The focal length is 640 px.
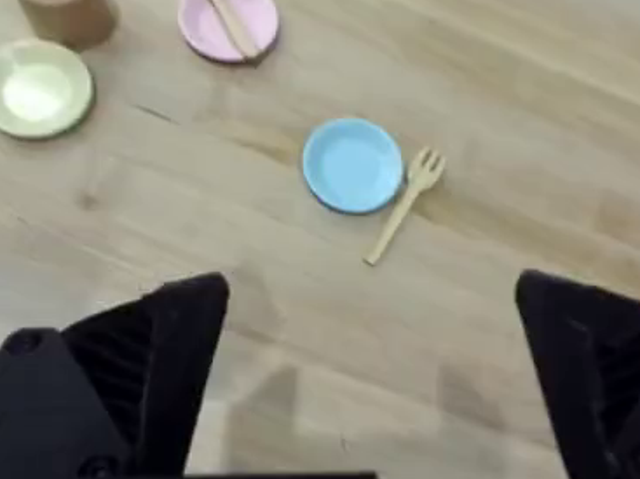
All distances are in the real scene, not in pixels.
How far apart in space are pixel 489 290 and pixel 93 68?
35.1 cm

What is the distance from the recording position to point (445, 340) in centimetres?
47.2

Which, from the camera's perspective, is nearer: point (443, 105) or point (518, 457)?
point (518, 457)

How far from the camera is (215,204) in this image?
0.486m

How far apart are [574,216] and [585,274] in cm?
4.9

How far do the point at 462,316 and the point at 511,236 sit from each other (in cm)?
8.0

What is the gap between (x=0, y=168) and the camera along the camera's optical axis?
0.477m

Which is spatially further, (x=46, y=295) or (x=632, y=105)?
(x=632, y=105)

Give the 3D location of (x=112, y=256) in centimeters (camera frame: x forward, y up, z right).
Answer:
(46.6, -1.2, -14.7)

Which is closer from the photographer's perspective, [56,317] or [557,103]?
[56,317]

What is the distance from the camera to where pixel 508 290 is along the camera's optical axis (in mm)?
489

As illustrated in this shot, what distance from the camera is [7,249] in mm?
460

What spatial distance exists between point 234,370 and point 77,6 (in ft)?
0.915

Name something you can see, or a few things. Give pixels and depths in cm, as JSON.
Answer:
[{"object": "yellow-green plate", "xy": [34, 87], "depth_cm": 49.2}, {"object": "wooden fork", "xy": [407, 204], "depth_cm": 49.6}, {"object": "small round pink plate", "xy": [250, 16], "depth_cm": 52.8}, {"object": "light blue plate", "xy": [354, 166], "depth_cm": 50.0}]

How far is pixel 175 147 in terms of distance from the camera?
0.496 meters

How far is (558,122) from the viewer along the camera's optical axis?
54.1 cm

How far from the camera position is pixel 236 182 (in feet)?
1.616

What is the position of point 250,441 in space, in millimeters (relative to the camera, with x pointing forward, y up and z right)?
(438, -138, -47)
